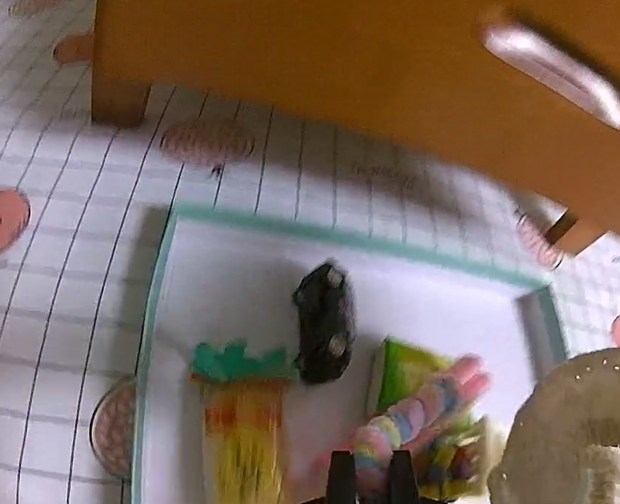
Depth check: is the spot at [418, 75] in front of the tray at [149, 357] from the camera's point of view? Write 1 for yes and 0 for no. 1
How do the spot at [341, 303] and the spot at [170, 135] compare, which is closer to the camera? the spot at [341, 303]
How far away does the spot at [65, 475] sit from the point where this was shot? Report lengths in inches. About 7.5 in from the camera.
how far past the spot at [53, 442] is the spot at [299, 302], depth-wise
Report lengths in inches. The spot at [299, 302] sits 3.0 in further back.
distance from camera to the spot at [489, 128]? Report lengths in inches. The camera is 8.8 in from the spot at [489, 128].
distance from the tray at [149, 357] to the spot at [53, 442]? Report lengths in inches. Somewhere around 2.9 in.
